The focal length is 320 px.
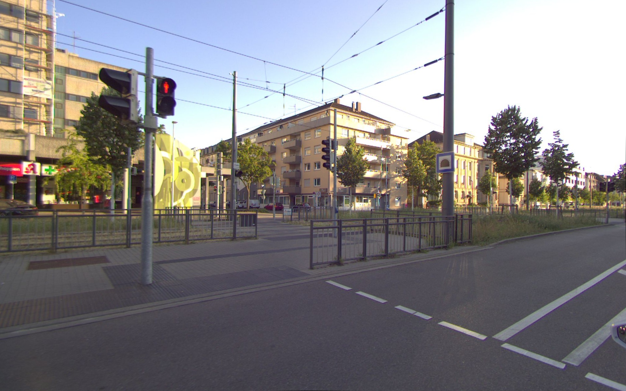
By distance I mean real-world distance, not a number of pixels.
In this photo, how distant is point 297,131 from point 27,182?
132 ft

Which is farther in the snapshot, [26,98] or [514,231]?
[26,98]

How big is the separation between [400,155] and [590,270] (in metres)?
58.5

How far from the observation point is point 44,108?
39888 millimetres

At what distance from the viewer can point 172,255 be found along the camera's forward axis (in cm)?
726

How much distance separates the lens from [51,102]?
37535 mm

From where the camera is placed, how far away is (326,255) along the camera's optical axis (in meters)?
7.62

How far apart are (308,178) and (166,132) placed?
91.2 feet

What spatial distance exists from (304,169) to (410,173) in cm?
2883

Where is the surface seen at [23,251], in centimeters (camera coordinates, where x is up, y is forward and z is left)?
(-116, 730, 663)

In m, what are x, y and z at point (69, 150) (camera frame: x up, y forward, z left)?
(4.12, 28.96, 22.20)

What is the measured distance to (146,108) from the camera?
16.3 feet

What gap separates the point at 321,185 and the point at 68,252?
48.0 meters

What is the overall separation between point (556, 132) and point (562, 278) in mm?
22465

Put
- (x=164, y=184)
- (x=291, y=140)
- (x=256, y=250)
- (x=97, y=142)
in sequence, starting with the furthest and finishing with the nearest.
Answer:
(x=291, y=140)
(x=164, y=184)
(x=97, y=142)
(x=256, y=250)

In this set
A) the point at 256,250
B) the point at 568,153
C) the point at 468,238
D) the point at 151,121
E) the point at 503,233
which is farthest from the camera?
the point at 568,153

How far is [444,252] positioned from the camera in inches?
342

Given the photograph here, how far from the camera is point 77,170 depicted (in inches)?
976

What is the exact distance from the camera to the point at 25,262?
6.31 metres

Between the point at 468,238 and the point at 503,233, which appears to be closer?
the point at 468,238

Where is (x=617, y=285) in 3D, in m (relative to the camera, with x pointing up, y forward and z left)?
(-1.51, 5.78, -5.44)

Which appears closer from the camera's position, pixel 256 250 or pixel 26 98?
pixel 256 250

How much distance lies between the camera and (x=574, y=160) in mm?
22188
